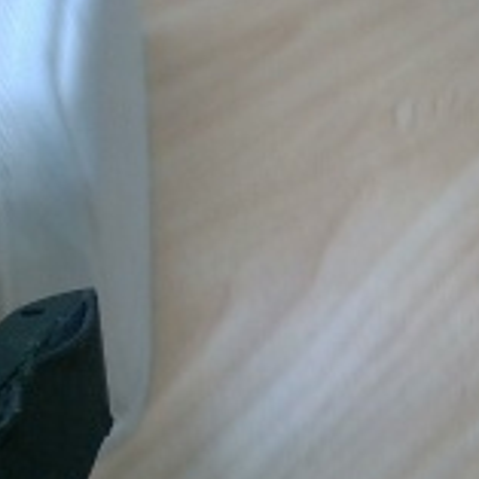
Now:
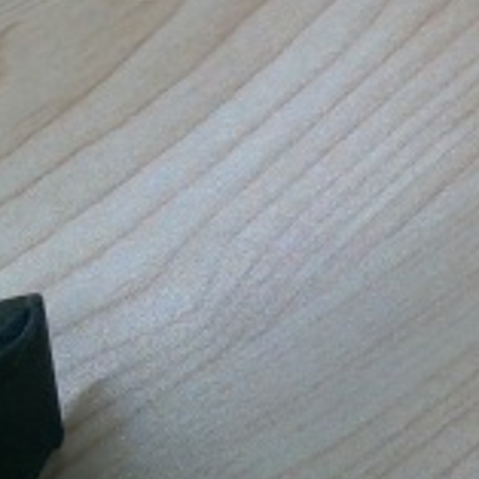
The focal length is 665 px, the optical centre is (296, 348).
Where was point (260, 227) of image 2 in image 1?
out of view
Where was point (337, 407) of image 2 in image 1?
out of view
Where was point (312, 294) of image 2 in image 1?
out of view
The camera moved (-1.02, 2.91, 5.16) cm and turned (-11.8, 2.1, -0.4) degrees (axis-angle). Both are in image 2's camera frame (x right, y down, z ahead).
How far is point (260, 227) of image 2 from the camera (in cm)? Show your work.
In image 1: out of view, so can't triangulate
Depth by eye ≈ 11.4 cm
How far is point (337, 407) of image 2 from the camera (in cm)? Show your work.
In image 1: out of view, so can't triangulate
Depth by eye ≈ 10.2 cm
